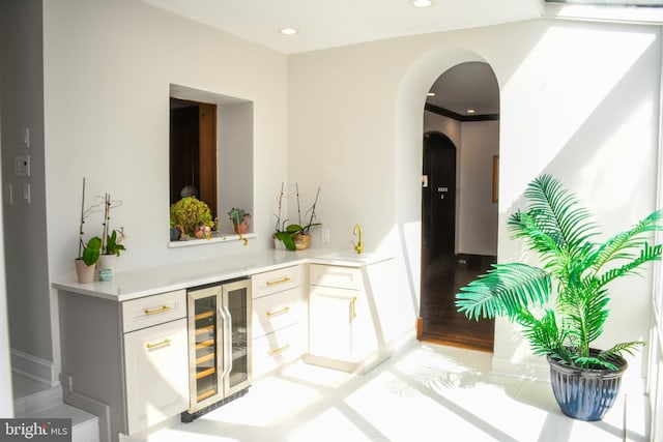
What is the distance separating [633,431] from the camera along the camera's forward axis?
2.82 metres

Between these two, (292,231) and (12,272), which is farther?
(292,231)

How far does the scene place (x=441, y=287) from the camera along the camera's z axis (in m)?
6.71

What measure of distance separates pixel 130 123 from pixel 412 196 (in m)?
2.32

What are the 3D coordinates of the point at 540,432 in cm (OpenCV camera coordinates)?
(115, 116, 286)

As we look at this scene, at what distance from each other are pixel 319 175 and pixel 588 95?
6.91 ft

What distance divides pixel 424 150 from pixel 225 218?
514 cm

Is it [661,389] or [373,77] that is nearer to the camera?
[661,389]

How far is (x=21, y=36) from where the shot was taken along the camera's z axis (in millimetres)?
2873

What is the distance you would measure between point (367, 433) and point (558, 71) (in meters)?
2.59

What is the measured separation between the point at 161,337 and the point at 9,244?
1111 mm

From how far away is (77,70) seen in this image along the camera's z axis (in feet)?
9.61

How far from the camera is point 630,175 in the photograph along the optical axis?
10.7 feet

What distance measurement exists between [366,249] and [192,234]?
138 cm

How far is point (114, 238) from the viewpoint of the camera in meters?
2.98

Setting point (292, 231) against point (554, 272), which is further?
point (292, 231)

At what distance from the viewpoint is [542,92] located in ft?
11.5

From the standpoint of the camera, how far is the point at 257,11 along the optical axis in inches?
134

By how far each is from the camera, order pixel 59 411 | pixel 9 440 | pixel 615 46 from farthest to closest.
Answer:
pixel 615 46
pixel 59 411
pixel 9 440

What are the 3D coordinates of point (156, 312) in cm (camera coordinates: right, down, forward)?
(-91, 48, 272)

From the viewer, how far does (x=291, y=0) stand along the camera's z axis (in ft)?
10.4

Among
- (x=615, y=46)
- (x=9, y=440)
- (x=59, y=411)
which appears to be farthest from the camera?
(x=615, y=46)

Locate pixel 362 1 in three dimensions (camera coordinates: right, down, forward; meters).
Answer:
(0.19, -1.35, 3.20)
